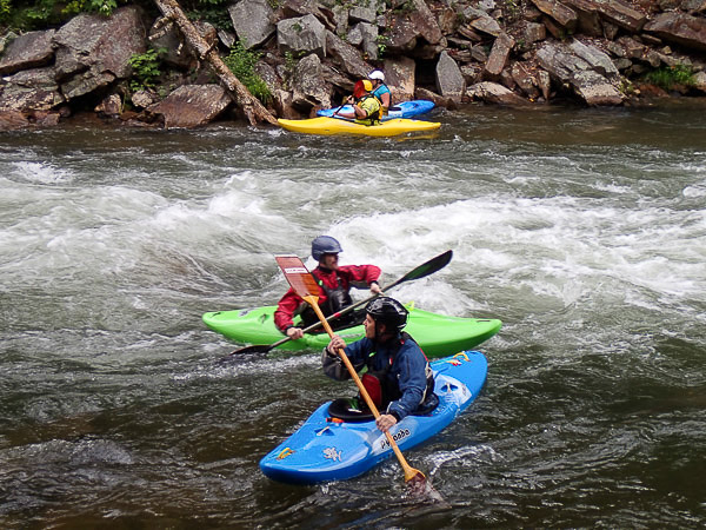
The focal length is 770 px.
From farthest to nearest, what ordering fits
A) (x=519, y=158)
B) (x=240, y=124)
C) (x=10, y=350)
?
(x=240, y=124) > (x=519, y=158) > (x=10, y=350)

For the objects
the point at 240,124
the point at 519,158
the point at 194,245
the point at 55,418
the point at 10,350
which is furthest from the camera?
the point at 240,124

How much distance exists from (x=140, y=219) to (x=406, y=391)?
448 cm

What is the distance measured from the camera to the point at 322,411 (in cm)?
401

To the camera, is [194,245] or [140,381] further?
[194,245]

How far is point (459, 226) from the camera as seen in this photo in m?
7.50

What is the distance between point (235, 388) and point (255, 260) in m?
2.37

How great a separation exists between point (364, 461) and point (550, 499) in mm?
886

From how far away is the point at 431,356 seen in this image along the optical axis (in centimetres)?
510

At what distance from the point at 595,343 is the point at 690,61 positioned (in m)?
10.5

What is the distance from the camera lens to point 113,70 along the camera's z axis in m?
12.0

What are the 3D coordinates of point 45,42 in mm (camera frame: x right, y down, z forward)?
(-4860, -3503, 12117)

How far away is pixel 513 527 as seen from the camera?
3.37 meters

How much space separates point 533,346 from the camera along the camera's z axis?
5188 millimetres

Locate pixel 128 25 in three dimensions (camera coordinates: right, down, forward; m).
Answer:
(-3.63, -3.88, 12.43)

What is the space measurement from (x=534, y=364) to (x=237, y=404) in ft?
6.25

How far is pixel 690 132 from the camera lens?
11000 millimetres

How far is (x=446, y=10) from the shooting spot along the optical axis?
45.3 feet

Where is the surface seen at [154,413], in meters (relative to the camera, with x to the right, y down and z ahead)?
(-1.12, 0.84, 4.34)

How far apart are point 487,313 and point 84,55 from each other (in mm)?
8723

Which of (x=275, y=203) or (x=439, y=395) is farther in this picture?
(x=275, y=203)

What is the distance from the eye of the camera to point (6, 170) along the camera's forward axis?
9.02 m

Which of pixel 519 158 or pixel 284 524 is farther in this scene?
pixel 519 158
